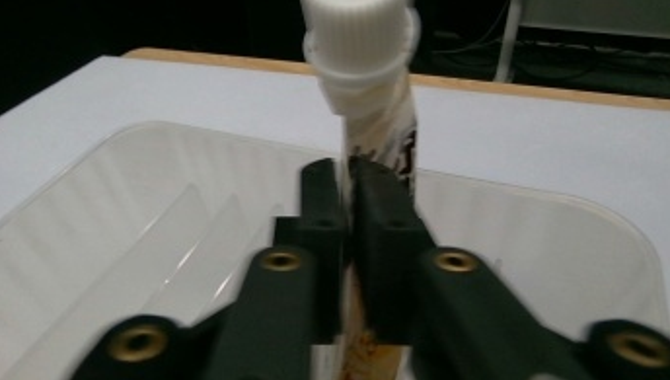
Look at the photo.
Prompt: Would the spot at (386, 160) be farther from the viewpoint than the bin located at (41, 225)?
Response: no

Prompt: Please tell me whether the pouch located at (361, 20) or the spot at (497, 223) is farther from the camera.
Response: the spot at (497, 223)

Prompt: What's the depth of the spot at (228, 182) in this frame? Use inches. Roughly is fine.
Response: roughly 8 inches

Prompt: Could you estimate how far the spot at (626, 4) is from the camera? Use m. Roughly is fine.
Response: roughly 1.40 meters

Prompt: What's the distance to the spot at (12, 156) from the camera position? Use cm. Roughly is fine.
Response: roughly 37 centimeters

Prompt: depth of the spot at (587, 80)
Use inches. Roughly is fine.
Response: roughly 63 inches

